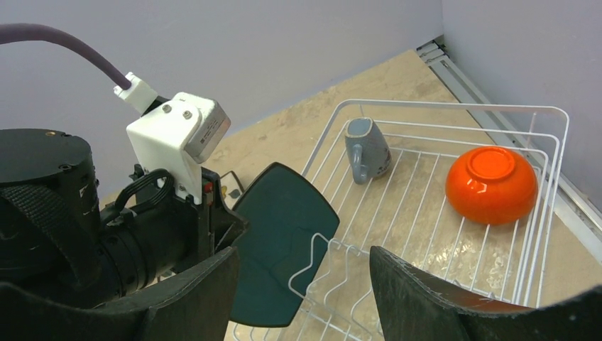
For the orange bowl at 492,179 to reach the location of the grey-blue mug at 368,152, what distances along the camera's left/right, up/down and forward/back are needed? Use cm. Use signs: + is right and up and forward. Return JSON.
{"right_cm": -13.0, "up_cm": 3.9, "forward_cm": 10.0}

Which vertical direction in the frame gets the grey-blue mug over to the dark teal plate at 287,209? Return JSON.
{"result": "down"}

Which way across the photo must the orange bowl at 492,179 be dragged so that it reaches the dark teal plate at 287,209? Answer right or left. Return JSON.
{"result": "left"}

